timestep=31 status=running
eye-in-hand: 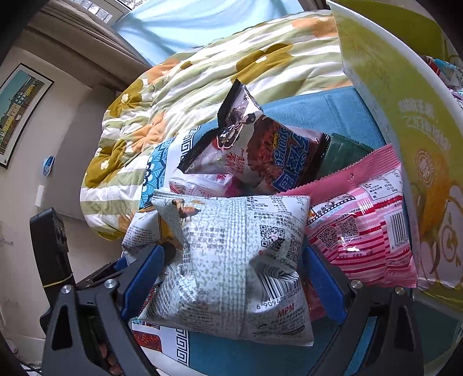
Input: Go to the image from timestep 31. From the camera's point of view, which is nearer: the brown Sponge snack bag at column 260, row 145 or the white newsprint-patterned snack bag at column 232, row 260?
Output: white newsprint-patterned snack bag
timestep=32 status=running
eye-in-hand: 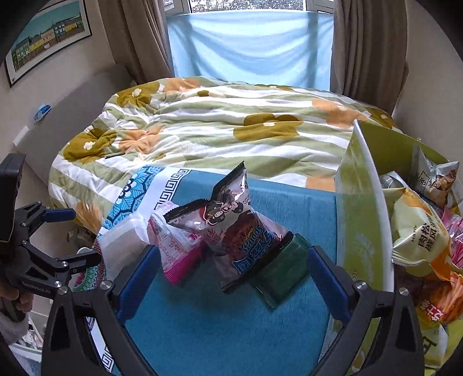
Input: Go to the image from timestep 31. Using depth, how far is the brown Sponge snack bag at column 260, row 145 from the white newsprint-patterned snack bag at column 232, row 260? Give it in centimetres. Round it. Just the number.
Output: 10
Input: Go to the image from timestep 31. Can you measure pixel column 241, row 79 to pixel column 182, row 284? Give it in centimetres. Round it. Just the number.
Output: 65
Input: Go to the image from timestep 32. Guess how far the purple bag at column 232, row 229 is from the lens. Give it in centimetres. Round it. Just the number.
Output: 17
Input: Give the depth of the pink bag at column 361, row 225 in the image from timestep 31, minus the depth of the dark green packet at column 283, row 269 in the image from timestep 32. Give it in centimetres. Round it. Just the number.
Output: -11
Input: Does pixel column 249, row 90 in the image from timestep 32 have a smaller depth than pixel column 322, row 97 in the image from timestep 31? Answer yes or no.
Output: no
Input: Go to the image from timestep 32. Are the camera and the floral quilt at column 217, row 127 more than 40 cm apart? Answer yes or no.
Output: yes
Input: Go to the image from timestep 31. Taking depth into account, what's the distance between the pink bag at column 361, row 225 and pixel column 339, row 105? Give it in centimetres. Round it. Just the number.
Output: 18
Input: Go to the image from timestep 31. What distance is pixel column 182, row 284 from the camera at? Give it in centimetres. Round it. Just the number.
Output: 8
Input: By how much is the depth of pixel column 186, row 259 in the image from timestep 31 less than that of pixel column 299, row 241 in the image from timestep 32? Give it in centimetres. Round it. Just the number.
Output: 14
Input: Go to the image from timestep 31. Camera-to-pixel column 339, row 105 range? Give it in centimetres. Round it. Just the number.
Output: 18
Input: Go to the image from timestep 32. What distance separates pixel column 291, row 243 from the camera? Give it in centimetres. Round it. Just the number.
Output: 23
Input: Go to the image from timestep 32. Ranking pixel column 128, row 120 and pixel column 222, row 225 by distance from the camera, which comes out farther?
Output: pixel column 128, row 120
